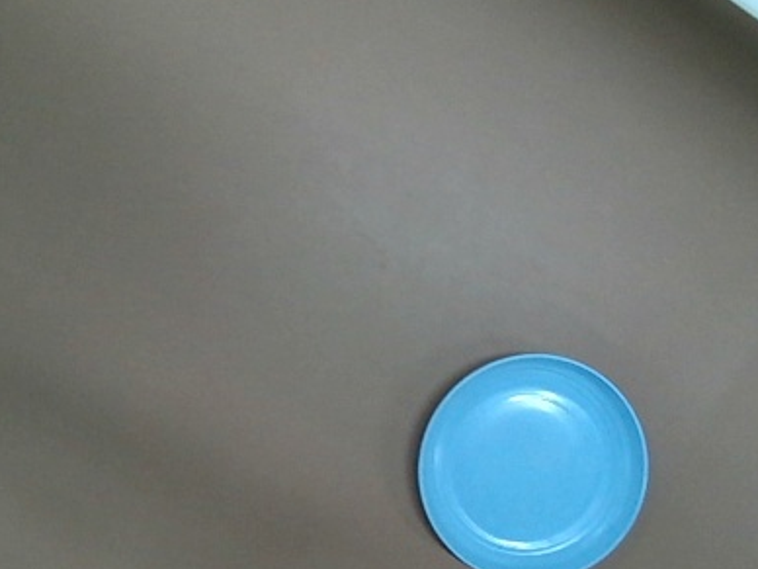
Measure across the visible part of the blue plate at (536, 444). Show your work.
Real span ≈ 19.7 cm
Opposite edges: (419, 467), (647, 467)
Span in pixels = 647 - 419 = 228 px
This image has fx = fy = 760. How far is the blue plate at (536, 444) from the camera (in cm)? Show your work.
Depth = focal length * real span / span in pixels = 760 * 19.7 / 228 = 65.7 cm
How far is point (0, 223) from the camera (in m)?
0.644
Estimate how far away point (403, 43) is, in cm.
65.1
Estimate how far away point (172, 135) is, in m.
0.647
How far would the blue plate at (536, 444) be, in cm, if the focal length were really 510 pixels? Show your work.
Depth = focal length * real span / span in pixels = 510 * 19.7 / 228 = 44.1 cm
